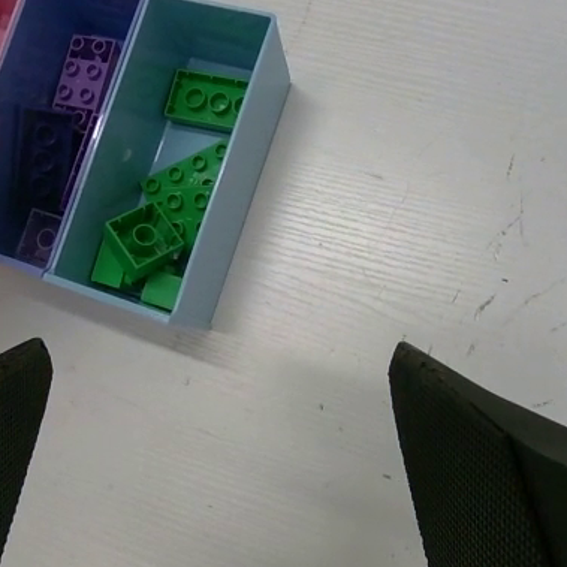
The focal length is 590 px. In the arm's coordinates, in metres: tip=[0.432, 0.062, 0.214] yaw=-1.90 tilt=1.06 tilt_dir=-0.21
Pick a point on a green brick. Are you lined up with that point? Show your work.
Green brick: pixel (204, 100)
Where the gripper would land if lowered vertically: (306, 373)
Offset right in the picture ≈ -0.060 m
Offset up in the picture ≈ 0.167 m
Picture right, in the arm's axes = (cos(yaw), sin(yaw)) = (cos(-1.90), sin(-1.90)) = (-0.323, -0.946)
Picture up, in the arm's axes = (-sin(yaw), cos(yaw)) = (0.946, -0.323)
Move = offset right × picture right + offset up × picture up = -0.060 × (-0.323, -0.946) + 0.167 × (0.946, -0.323) = (0.177, 0.003) m
Target = tip + move = (0.432, 0.062) + (0.177, 0.003) = (0.609, 0.065) m
Distance to move = √(0.177² + 0.003²) = 0.177 m
Lined up (within 0.02 m)? 0.177 ≥ 0.02, so no
